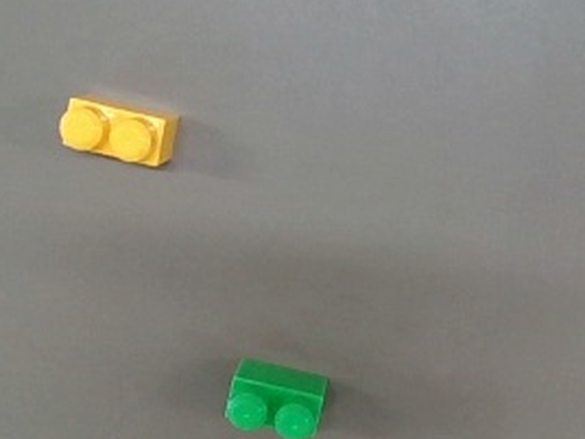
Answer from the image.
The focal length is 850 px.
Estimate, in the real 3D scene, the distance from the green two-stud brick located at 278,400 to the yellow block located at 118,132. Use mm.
203 mm
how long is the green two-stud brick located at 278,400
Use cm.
6.3 cm
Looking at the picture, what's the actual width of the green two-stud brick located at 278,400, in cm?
4.4 cm
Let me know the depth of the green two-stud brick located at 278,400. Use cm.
56.5 cm
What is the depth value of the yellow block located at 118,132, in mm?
527 mm
